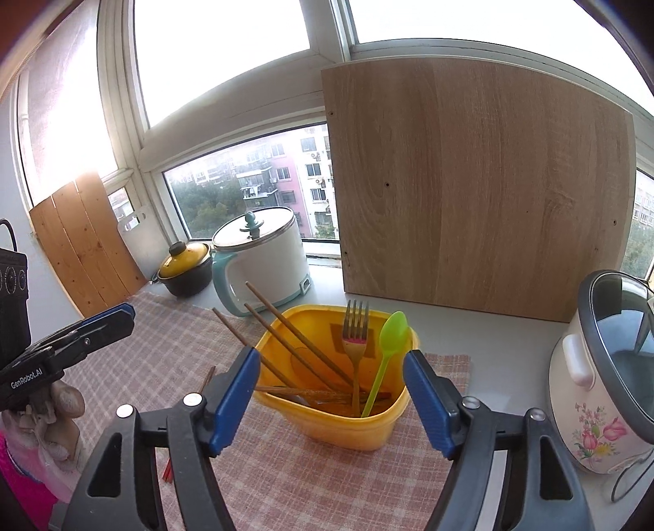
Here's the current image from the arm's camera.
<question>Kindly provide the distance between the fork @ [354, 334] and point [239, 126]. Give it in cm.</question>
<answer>47.2 cm</answer>
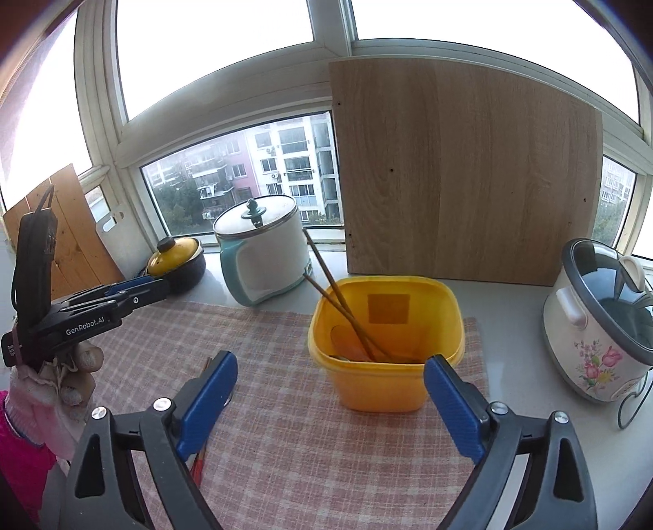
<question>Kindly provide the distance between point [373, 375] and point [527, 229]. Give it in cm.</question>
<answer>41.5 cm</answer>
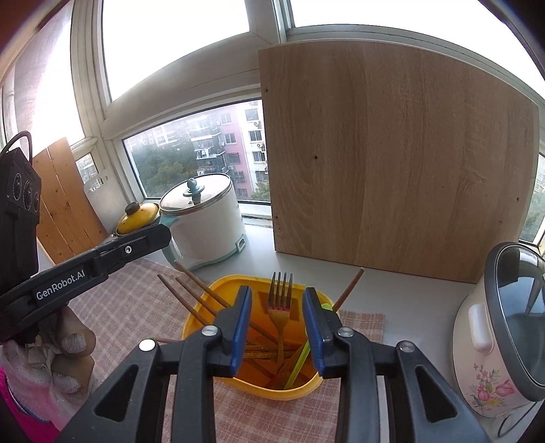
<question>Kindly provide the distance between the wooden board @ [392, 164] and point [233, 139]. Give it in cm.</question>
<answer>38.4 cm</answer>
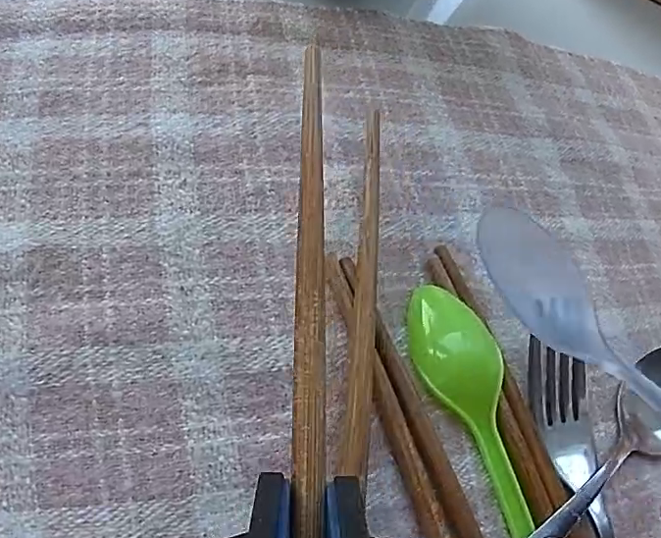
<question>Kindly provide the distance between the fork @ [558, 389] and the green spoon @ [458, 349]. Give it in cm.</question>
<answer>4.2 cm</answer>
